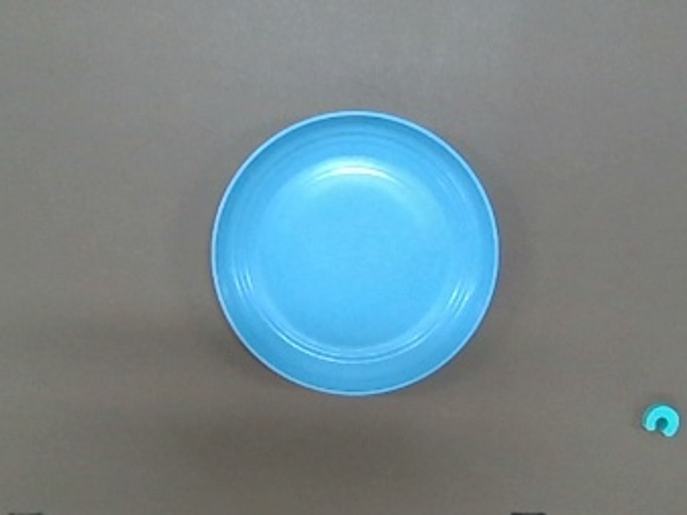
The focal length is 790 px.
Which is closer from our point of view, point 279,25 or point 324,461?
point 279,25

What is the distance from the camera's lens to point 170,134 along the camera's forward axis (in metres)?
0.55

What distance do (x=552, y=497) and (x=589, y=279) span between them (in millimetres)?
167

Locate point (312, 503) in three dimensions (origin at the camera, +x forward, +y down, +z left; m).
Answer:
(0.591, 0.184, 0.024)

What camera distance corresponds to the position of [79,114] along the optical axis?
1.795 ft

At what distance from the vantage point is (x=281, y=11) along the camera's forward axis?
54.1 cm

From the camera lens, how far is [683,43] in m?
0.55

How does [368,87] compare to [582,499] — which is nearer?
[368,87]

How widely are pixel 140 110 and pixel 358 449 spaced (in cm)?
29.3

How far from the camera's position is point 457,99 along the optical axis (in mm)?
553

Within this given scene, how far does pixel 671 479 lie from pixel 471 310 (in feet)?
0.68

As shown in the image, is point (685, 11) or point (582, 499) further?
point (582, 499)

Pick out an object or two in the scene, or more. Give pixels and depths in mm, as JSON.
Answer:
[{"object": "blue plate", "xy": [358, 253], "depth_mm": 560}]

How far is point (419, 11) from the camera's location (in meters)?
0.54

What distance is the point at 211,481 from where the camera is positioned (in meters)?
0.59

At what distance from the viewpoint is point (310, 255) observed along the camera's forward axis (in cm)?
56.0

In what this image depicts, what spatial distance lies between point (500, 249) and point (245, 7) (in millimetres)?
249

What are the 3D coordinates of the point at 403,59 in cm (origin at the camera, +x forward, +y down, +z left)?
(54.8, -14.0, -4.2)
